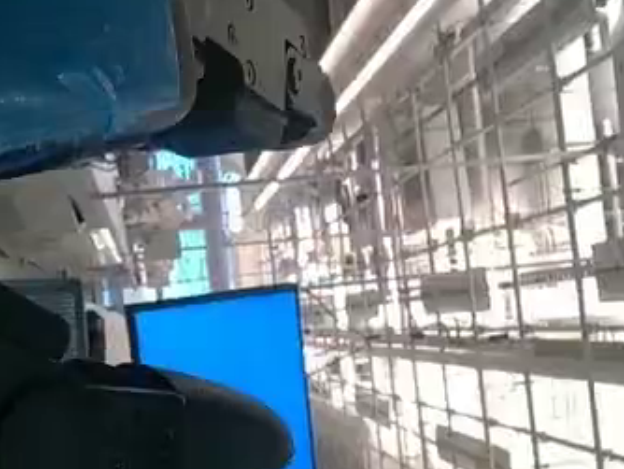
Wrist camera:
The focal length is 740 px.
Question: what depth is the spot at pixel (251, 318) at
Report lengths in m. A rough figure will do.
Answer: 1.4 metres

Question: Distance of the spot at pixel (258, 376) relative to the spot at pixel (251, 318), in m? A rough figure will do.
Answer: 0.1 metres

Question: If I drew a straight line from the spot at pixel (206, 342) to the spot at pixel (288, 303), how long would it be, in m? A rough figure will do.
Answer: 0.2 metres

Question: How far into the scene is the spot at pixel (288, 303), counting from the camera, in m? A rough figure will do.
Answer: 1.4 metres

Question: Tell me how far into the scene the spot at pixel (258, 376) sits, measured from the camera. Report lengths in m. A rough figure will do.
Answer: 1.4 metres

Question: depth of the spot at pixel (206, 342)
Report lengths in m. A rough figure will do.
Answer: 1.3 metres

